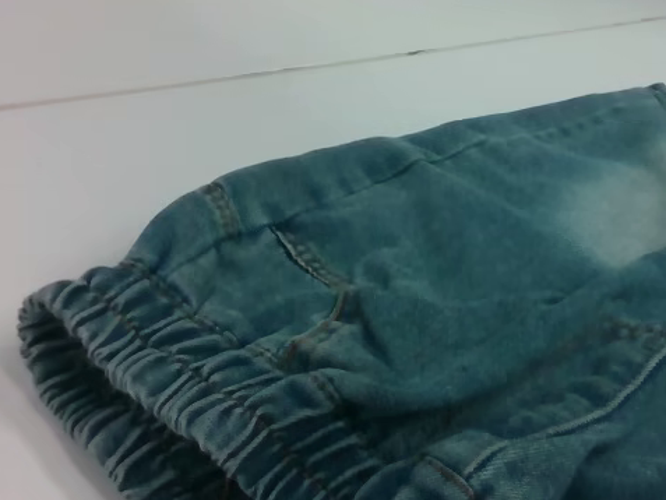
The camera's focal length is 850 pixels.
**Question:** Does the surface at (573,490) or the shorts at pixel (513,305) sit farther from the camera?
**Answer:** shorts at pixel (513,305)

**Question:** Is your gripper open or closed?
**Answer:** Can't tell; the gripper isn't visible

**Question:** Need depth of the waist at pixel (207,401) from the camera. [centimetres] Leave out the unit.
**Answer:** 27.5

**Question:** Measure the surface at (279,354) to the surface at (623,418), straight line. [centimetres] Leave out the unit.
**Answer:** 13.0

**Question:** the depth at the surface at (522,257), in centimetres? Leave out the unit.
**Answer:** 39.7

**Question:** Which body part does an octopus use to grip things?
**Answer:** An octopus grips things with the suckers on its arms.

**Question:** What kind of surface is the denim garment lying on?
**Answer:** A plain white surface

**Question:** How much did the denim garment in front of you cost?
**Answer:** I can't tell its price from the photo.

